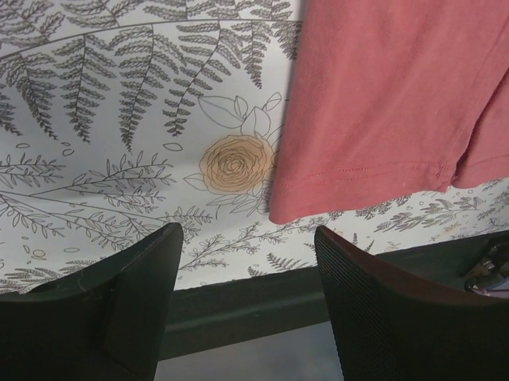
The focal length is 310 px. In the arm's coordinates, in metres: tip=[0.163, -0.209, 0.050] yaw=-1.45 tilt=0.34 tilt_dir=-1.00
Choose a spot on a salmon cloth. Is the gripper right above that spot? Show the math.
Salmon cloth: at (398, 107)
Spot straight below the gripper: (225, 183)
Error right in the image ~ 0.098 m
Error up in the image ~ 0.034 m
Image right, in the arm's axes = (cos(yaw), sin(yaw)) = (cos(-1.45), sin(-1.45)) = (0.121, -0.993)
Image up, in the arm's axes = (-sin(yaw), cos(yaw)) = (0.993, 0.121)
Move = error right * image right + error up * image up = 0.098 * (0.121, -0.993) + 0.034 * (0.993, 0.121) = (0.046, -0.093) m
Target = tip + move = (0.163, -0.209) + (0.046, -0.093) = (0.209, -0.302) m
Distance to move = sqrt(0.046**2 + (-0.093)**2) = 0.104 m
Lined up (within 0.02 m)? 0.104 >= 0.02, so no
